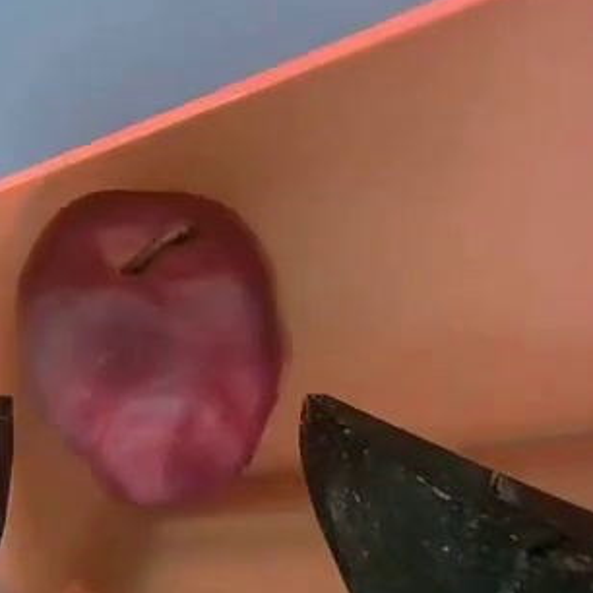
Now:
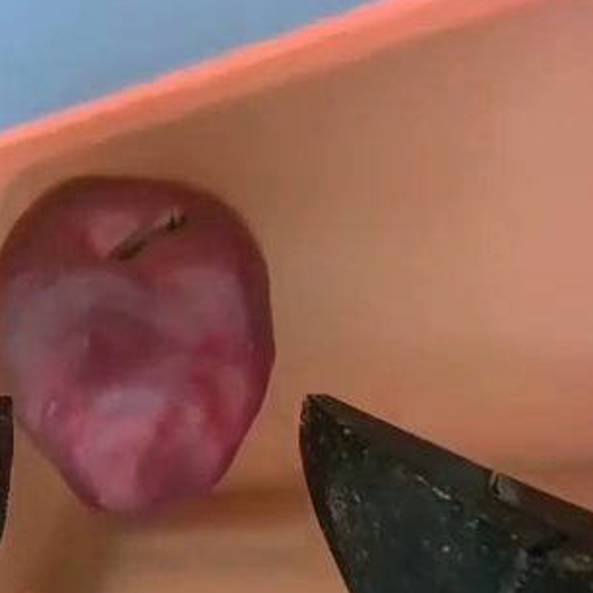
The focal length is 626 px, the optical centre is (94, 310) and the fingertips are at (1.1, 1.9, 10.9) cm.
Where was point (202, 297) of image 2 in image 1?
[211, 306]
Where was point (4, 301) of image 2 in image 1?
[28, 320]
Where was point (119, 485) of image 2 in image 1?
[147, 482]
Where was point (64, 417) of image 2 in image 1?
[90, 424]
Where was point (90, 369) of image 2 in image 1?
[110, 379]
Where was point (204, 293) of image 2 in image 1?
[212, 303]
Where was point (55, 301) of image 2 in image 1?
[75, 318]
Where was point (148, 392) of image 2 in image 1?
[165, 397]
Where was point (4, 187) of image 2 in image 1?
[23, 214]
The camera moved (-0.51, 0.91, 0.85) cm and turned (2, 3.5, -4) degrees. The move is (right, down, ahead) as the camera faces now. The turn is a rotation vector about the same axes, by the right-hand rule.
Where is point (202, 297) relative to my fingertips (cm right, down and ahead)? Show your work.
In image 1: (211, 306)
Lens distortion: small
Corrected for the turn = (211, 306) rotated by (-2, -3.5, 4) degrees = (171, 335)
Shift in y = 335 - 297 = 38 px
Pixels from centre = 335 - 310 = 25 px
Depth = (focal length * move down - pixels from centre * move ahead) / shift = (626 * 0.91 - 25 * 0.85) / 38 = (569.66 - 21.25) / 38 = 548.41 / 38 = 14.4 cm
Right of the camera = (x - centre x) * depth / focal length = (202 - 94) * 14.4 / 626 = 2.5 cm
Down from the camera = (y - centre y) * depth / focal length = (297 - 310) * 14.4 / 626 = -0.3 cm
Offset = (right, down, depth) - fingertips = (2.5, -0.3, 14.4) - (1.1, 1.9, 10.9) = (1.4, -2.2, 3.5) cm
Is that point where the fingertips would close? no
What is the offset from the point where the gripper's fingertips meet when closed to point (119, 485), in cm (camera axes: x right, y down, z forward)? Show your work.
In image 1: (147, 482)
Lens distortion: small
Corrected for the turn = (147, 482) rotated by (-2, -3.5, 4) degrees = (96, 507)
Shift in x = 96 - 119 = -23 px
Pixels from centre = 96 - 94 = 2 px
Depth = (focal length * move right - pixels from centre * move ahead) / shift = (626 * (-0.51) - 2 * 0.85) / (-23) = (-319.26 - 1.7) / (-23) = -320.96 / (-23) = 14.0 cm
Right of the camera = (x - centre x) * depth / focal length = (119 - 94) * 14.0 / 626 = 0.6 cm
Down from the camera = (y - centre y) * depth / focal length = (485 - 310) * 14.0 / 626 = 3.9 cm
Offset = (right, down, depth) - fingertips = (0.6, 3.9, 14.0) - (1.1, 1.9, 10.9) = (-0.5, 2.0, 3.1) cm
Is that point where the fingertips would close? no
